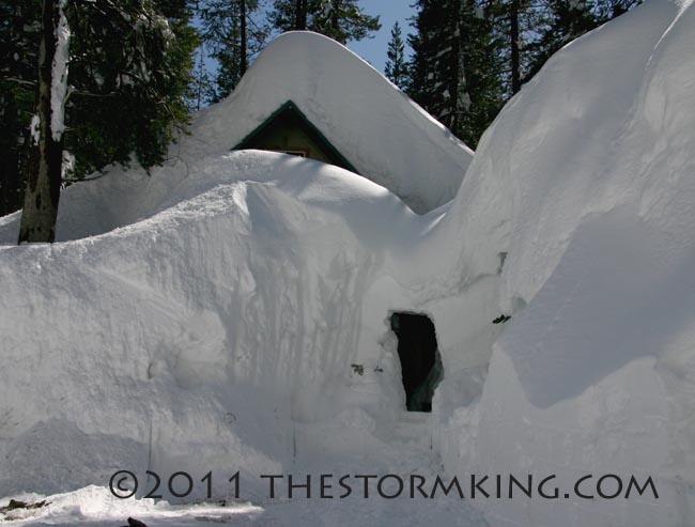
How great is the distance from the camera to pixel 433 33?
18.6 m

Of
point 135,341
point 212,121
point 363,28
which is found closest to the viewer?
point 135,341

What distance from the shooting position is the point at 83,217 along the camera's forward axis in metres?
11.8

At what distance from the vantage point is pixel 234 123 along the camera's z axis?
42.5ft

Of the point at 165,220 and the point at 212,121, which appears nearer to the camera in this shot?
the point at 165,220

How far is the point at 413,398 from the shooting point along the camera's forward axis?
30.7 feet

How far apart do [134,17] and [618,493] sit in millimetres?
10277

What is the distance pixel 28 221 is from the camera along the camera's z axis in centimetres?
865

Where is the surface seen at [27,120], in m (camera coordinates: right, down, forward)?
(-7.58, -3.39, 13.37)

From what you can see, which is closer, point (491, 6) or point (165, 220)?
point (165, 220)

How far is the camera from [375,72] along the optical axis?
1358cm

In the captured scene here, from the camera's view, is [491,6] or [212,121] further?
[491,6]

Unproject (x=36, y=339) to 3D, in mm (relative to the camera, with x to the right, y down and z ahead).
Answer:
(-3741, 914, 6801)

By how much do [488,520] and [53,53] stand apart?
890cm

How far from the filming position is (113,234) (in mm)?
7574

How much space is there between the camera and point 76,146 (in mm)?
11539

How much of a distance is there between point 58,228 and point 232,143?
13.2ft

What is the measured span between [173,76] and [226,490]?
8.74 meters

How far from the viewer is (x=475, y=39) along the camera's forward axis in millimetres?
18000

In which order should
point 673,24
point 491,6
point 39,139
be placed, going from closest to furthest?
point 673,24 < point 39,139 < point 491,6

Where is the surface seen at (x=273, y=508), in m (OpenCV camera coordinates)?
(-0.77, 2.54, 5.86)

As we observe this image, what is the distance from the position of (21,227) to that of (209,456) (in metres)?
4.92

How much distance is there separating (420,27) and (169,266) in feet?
48.4
